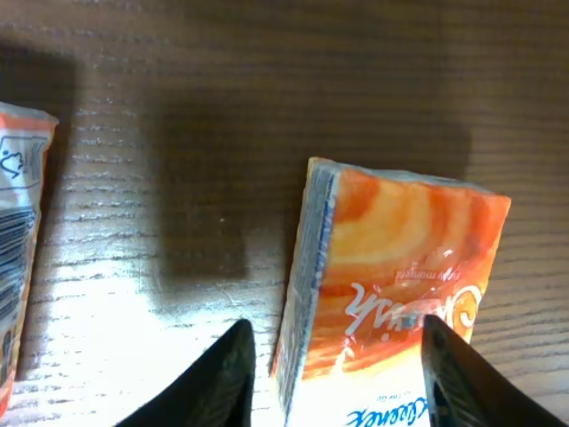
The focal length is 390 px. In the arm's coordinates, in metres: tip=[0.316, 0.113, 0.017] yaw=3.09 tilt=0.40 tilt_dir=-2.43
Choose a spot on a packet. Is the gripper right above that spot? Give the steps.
Packet: pixel (5, 132)
Where the gripper would land: (331, 353)
Gap right in the picture ≈ -0.063 m
Gap up in the picture ≈ 0.053 m
Picture right, in the arm's axes = (cos(yaw), sin(yaw)) = (cos(3.09), sin(3.09)) = (-0.999, 0.052)
Picture up, in the arm's axes = (-sin(yaw), cos(yaw)) = (-0.052, -0.999)
Move = gap right × picture right + gap up × picture up = -0.063 × (-0.999, 0.052) + 0.053 × (-0.052, -0.999) = (0.060, -0.056) m
Goal = tip + move = (0.316, 0.113) + (0.060, -0.056) = (0.376, 0.057) m
Length of the move = √(0.060² + (-0.056)²) = 0.082 m
Lined up (within 0.02 m)? 0.082 ≥ 0.02, so no
